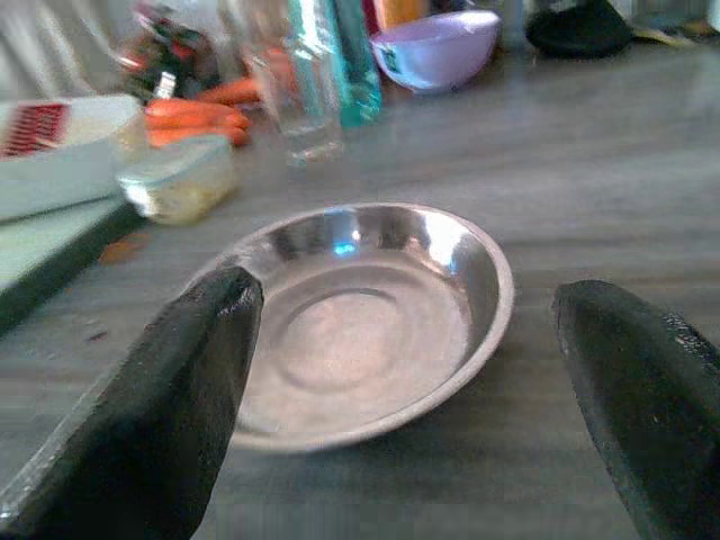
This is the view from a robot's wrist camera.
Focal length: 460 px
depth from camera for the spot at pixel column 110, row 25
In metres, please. The z-distance from the camera to the spot at pixel column 110, row 25 is 0.785 m.
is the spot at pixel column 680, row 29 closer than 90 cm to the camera yes
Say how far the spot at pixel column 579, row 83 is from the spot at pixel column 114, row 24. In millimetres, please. The distance separating the spot at pixel column 579, row 83 and the spot at pixel column 114, row 24 is roughly 770 mm.
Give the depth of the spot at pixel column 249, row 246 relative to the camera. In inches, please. The estimated depth of the spot at pixel column 249, row 246 from the camera is 9.6 in.
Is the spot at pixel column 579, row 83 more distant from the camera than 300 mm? yes
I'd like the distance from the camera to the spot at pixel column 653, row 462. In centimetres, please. The distance between the lens and the spot at pixel column 653, row 462 is 6.9 cm.
